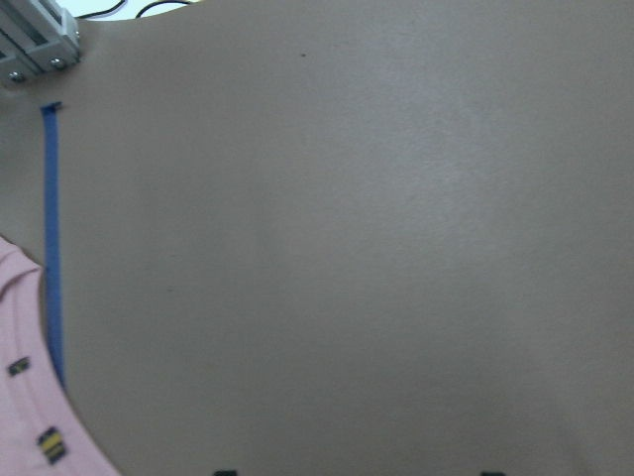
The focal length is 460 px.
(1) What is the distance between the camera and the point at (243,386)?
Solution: About 24.3cm from the camera.
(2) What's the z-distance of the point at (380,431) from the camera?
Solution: I'd estimate 22.4cm.
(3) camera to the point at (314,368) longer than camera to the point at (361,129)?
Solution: no
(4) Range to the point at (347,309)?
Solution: Looks like 24.8cm.
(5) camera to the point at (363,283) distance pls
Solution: It's about 25.2cm away.
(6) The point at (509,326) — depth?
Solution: 23.2cm from the camera.
